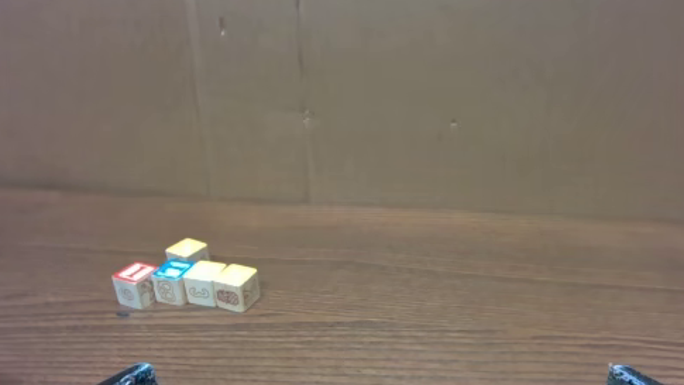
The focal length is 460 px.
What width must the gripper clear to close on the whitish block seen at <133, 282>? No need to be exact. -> approx. 0.03 meters
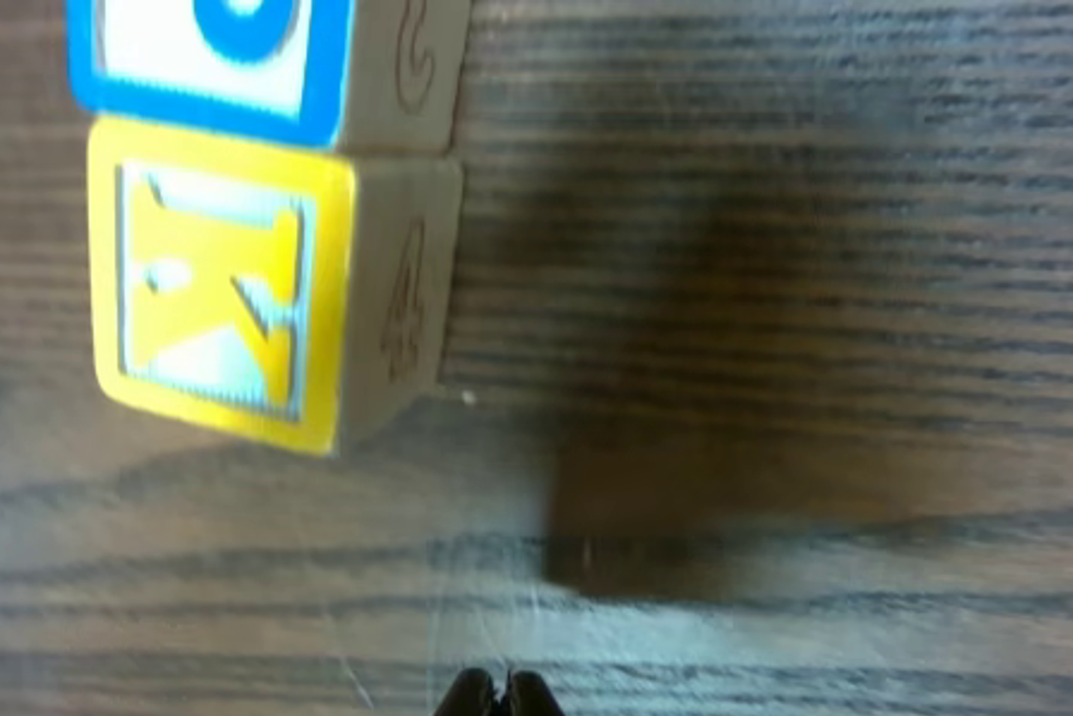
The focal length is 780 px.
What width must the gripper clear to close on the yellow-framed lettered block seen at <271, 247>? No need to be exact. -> approx. 0.04 meters
